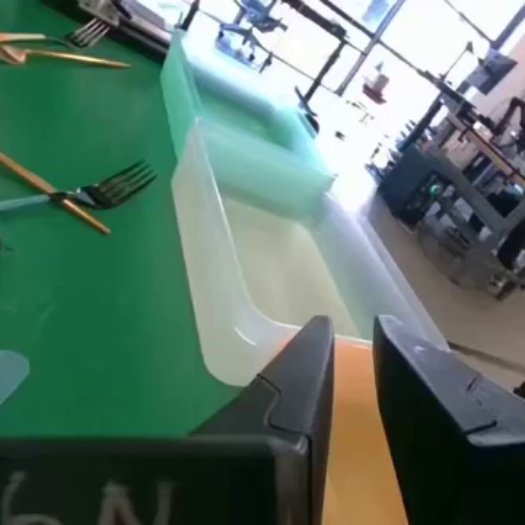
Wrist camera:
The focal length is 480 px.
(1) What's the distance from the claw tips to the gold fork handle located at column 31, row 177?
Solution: Around 29.8 centimetres
